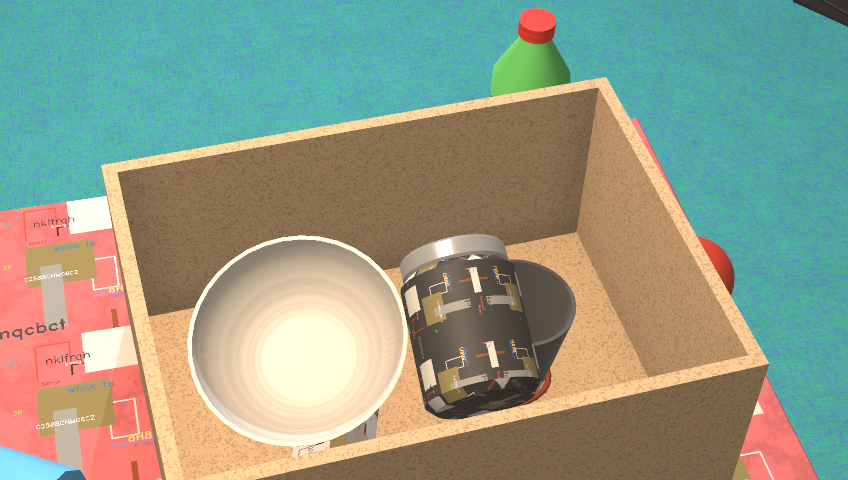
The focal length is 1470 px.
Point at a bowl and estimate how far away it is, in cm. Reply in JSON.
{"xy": [297, 341], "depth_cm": 107.4}
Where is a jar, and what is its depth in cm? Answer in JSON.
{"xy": [468, 327], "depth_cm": 97.7}
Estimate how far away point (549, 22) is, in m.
1.187
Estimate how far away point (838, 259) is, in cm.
226.6
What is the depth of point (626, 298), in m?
1.195
